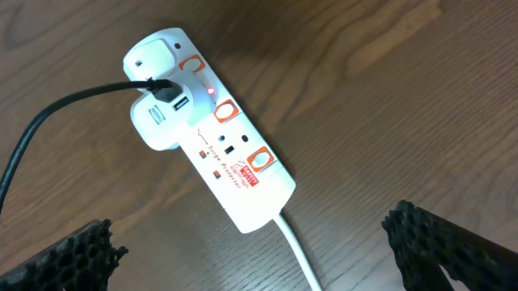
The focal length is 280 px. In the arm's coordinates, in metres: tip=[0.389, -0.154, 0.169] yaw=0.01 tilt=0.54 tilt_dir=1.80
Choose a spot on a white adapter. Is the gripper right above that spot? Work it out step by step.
White adapter: at (160, 110)
Spot straight below the gripper: (263, 191)
Offset right in the image ≈ -0.081 m
Offset up in the image ≈ 0.068 m
Image right, in the arm's axes = (cos(yaw), sin(yaw)) = (cos(0.01), sin(0.01)) = (1.000, 0.010)
Image up, in the arm's axes = (-sin(yaw), cos(yaw)) = (-0.010, 1.000)
Move = offset right × image right + offset up × image up = -0.081 × (1.000, 0.010) + 0.068 × (-0.010, 1.000) = (-0.082, 0.067) m
New position = tip + move = (0.389, -0.154) + (-0.082, 0.067) = (0.307, -0.087) m
Distance to move = √((-0.082)² + 0.067²) = 0.106 m
Lined up (within 0.02 m)? 0.106 ≥ 0.02, so no
